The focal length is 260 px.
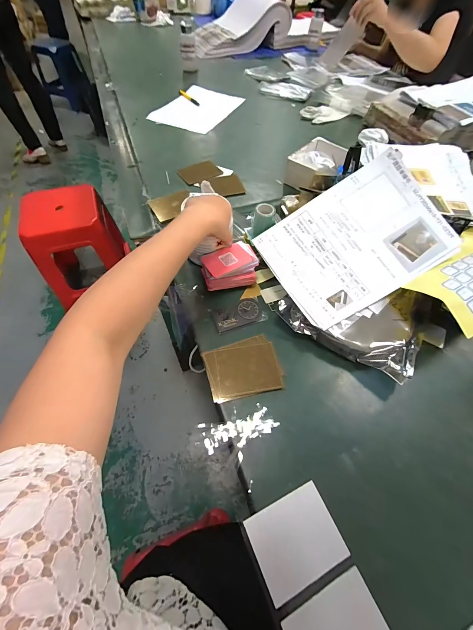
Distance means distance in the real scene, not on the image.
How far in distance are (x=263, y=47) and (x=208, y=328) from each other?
4.673ft

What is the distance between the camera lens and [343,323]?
417 mm

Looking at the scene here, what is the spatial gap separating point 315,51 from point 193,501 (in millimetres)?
1970

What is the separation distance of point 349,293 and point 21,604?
45.7 cm

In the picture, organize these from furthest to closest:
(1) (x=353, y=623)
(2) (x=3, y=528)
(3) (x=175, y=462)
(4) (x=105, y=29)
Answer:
(4) (x=105, y=29), (3) (x=175, y=462), (1) (x=353, y=623), (2) (x=3, y=528)

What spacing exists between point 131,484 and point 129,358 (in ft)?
1.652

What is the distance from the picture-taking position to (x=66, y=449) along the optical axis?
0.165 m

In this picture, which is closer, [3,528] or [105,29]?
[3,528]

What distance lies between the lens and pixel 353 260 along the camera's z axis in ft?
1.469

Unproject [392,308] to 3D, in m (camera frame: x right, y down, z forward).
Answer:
(0.259, -0.011, 0.431)

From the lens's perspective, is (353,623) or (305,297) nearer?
(353,623)

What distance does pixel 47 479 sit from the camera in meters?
0.148

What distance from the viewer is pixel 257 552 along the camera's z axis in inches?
11.67

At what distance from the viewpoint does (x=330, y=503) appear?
324mm

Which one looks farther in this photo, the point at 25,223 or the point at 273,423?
the point at 25,223

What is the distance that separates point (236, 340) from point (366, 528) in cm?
29.3

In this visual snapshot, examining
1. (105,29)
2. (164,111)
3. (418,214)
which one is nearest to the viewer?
(418,214)

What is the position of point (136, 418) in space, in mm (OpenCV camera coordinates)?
(-406, 423, 1054)

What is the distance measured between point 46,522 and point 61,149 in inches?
109.75

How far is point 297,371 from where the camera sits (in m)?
0.418

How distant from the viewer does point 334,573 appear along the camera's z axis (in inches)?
11.50

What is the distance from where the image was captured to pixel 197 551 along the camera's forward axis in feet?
1.326

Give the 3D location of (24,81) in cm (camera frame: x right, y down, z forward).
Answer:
(-148.6, -163.5, 181.1)
